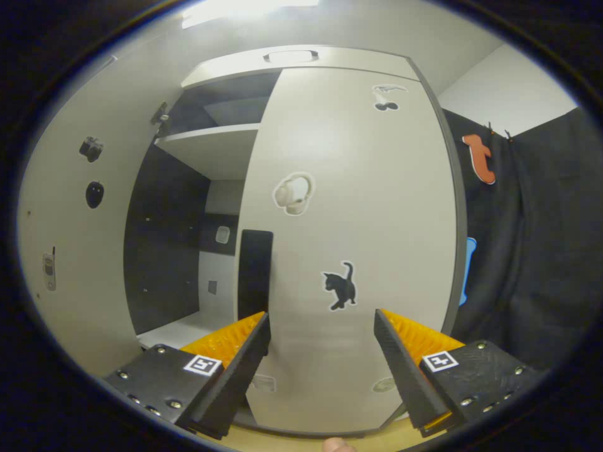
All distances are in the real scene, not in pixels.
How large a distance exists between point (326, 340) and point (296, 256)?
11.6cm

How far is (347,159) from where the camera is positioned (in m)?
0.22

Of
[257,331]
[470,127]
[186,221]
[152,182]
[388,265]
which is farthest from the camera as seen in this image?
[470,127]

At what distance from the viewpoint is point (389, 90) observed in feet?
0.78

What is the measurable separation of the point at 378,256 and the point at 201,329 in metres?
0.46

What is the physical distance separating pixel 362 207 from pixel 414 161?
104mm

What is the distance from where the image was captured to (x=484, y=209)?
564 millimetres

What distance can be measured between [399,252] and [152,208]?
0.49m

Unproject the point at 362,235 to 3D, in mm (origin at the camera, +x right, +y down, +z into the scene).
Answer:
(64, 12, 207)

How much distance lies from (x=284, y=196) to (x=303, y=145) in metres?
0.08

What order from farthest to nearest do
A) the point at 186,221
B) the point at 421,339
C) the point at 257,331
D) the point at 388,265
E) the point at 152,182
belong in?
the point at 186,221 → the point at 152,182 → the point at 388,265 → the point at 257,331 → the point at 421,339

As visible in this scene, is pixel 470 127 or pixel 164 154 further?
pixel 470 127

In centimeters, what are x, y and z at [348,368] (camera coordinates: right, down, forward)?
(5.3, 19.9, 18.5)

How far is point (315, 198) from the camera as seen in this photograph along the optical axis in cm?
21.7

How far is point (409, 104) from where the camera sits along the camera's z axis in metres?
0.23

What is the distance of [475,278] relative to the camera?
53.9 cm

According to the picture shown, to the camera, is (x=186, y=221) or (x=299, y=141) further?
(x=186, y=221)

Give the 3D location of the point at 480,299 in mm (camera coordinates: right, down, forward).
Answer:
(716, 339, 520)

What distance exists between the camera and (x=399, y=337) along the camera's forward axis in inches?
3.72

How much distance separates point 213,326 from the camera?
1.391 ft

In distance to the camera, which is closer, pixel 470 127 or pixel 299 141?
pixel 299 141

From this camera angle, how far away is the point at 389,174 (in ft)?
0.70

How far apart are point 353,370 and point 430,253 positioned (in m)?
0.19
